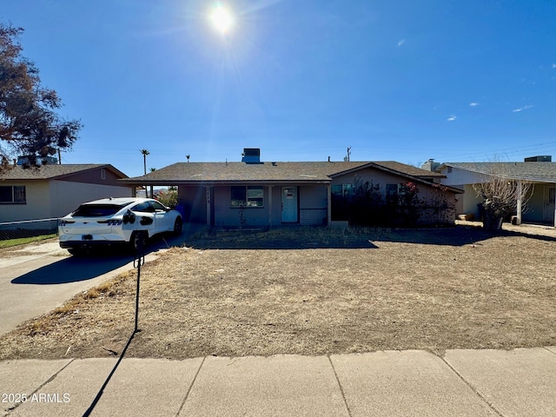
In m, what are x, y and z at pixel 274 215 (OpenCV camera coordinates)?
(-0.21, 0.39, 14.31)

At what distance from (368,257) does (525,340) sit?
14.4 ft

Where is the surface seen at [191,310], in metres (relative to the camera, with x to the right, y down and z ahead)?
(-1.29, 1.52, 3.99)

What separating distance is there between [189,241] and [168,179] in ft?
13.3

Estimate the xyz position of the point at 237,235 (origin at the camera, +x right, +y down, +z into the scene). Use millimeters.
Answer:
(-1686, 1142, 11172)

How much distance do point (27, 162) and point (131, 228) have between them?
1127 centimetres

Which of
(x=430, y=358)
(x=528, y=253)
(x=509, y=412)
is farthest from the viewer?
(x=528, y=253)

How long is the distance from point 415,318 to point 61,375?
4120 millimetres

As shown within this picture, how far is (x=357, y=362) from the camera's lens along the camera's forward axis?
2697 millimetres

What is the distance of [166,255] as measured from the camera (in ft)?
24.9

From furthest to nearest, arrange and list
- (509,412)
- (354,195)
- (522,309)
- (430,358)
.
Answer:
(354,195) > (522,309) > (430,358) > (509,412)

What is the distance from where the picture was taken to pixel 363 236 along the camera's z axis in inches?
430

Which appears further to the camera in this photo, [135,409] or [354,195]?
[354,195]

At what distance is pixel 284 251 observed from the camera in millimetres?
8289

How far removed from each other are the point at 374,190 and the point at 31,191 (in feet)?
62.8

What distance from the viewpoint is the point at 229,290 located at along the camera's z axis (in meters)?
4.86

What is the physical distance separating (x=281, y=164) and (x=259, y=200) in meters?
4.27

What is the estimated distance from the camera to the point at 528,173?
50.1ft

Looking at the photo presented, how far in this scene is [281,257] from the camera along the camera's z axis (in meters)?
7.49

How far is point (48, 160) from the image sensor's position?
47.2ft

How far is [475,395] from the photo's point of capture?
2.25 m

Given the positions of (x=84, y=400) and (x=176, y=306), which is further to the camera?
(x=176, y=306)

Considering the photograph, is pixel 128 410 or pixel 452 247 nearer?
pixel 128 410
